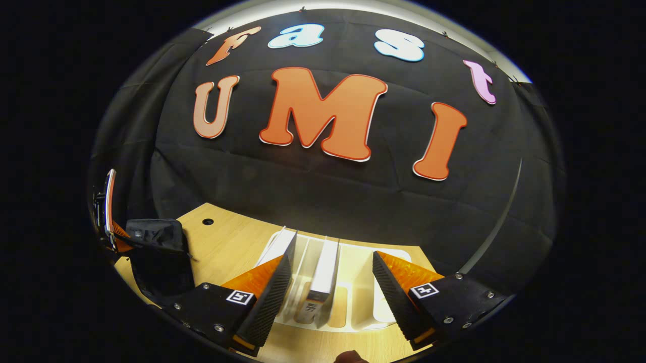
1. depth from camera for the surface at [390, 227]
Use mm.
585 mm.
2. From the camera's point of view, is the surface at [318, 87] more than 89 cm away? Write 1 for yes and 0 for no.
0
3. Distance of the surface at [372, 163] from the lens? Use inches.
19.1 in.
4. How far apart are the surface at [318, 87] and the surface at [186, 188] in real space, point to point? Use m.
0.900 m.
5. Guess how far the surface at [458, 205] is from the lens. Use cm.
49.1 cm.
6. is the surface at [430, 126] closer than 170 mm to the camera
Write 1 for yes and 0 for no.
0
